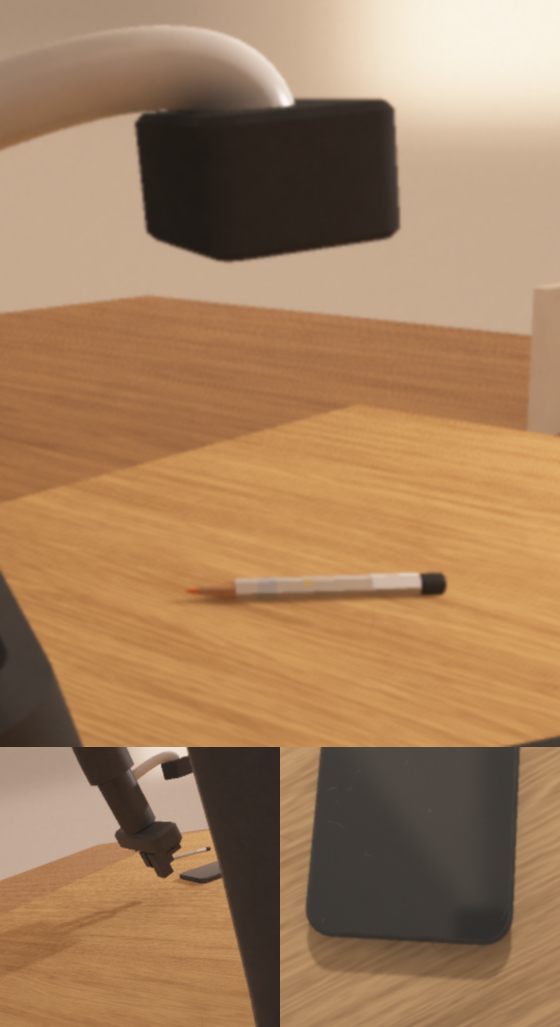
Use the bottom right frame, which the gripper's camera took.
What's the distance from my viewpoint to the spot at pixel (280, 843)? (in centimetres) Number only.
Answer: 16.6
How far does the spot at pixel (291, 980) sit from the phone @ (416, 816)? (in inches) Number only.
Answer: 3.1
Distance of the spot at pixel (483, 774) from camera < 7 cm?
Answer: no
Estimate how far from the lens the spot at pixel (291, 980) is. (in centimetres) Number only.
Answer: 16.0
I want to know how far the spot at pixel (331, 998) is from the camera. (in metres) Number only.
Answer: 0.157
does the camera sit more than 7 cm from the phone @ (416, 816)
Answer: yes
